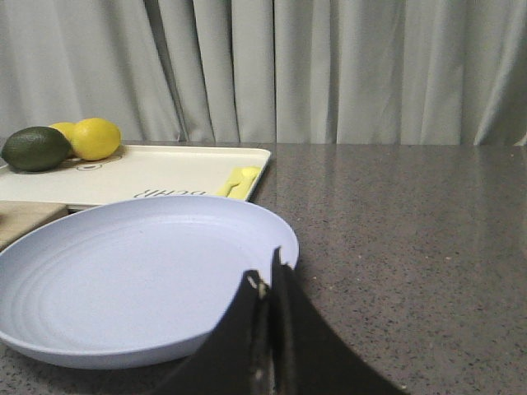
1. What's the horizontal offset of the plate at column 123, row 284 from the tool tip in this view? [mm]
I'd say 111 millimeters left.
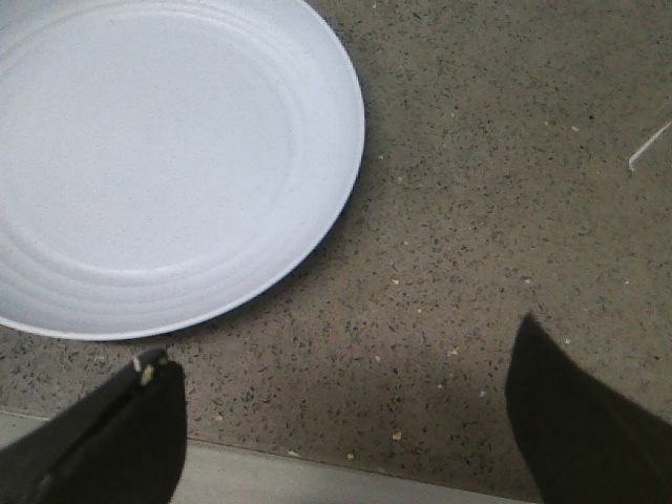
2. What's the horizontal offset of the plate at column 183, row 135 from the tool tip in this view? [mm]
I'd say 86 millimeters left.
